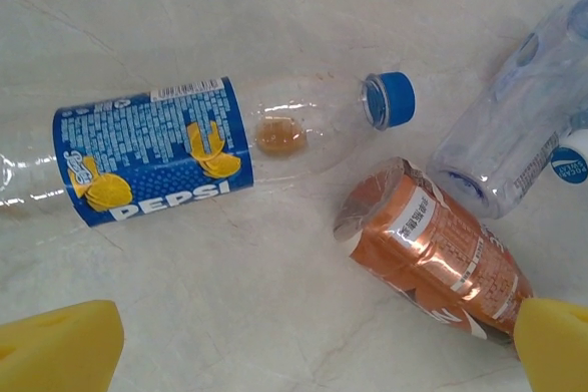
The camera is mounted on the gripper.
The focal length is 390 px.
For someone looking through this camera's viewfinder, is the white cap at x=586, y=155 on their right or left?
right
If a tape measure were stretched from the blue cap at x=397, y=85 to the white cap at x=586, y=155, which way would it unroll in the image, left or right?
right
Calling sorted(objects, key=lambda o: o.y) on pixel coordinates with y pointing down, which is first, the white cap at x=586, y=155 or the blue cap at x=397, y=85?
the blue cap
